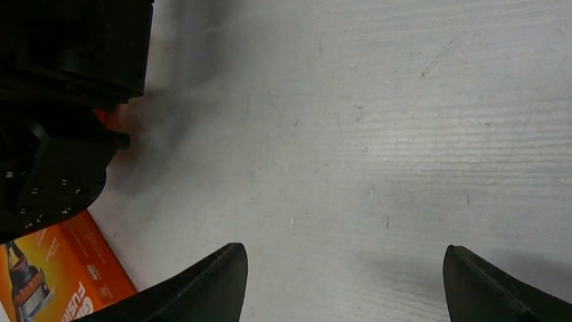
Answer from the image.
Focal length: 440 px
Query: Give the along-axis distance from the fingertip plane to the orange cardboard razor box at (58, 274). Tell me briefly.
Result: 0.066 meters more.
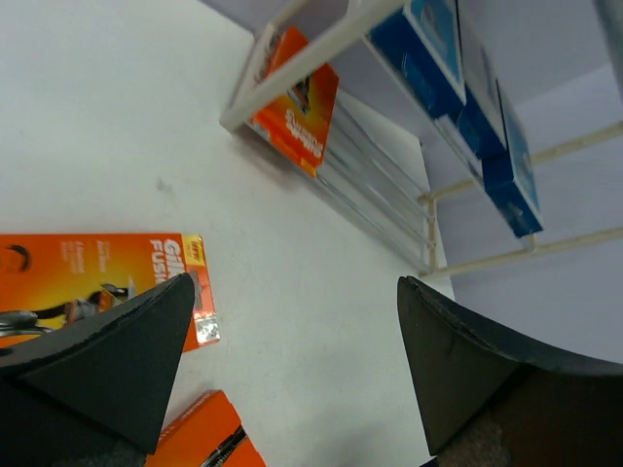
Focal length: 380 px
Query: Give the along-axis distance from the fingertip plane to the orange cardboard razor box at (61, 279). Tell me briefly.
Result: 0.055 meters more.
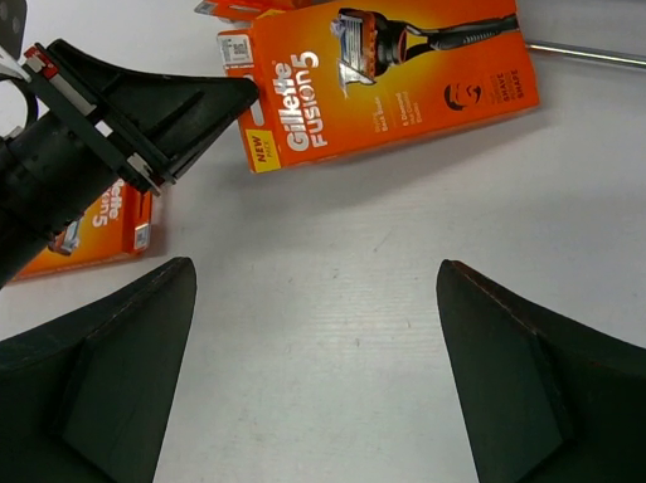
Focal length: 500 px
Query: Give the along-axis distance from the fingertip plane to the orange cardboard razor box at (421, 59). Tell me briefly.
Result: 0.200 meters more.
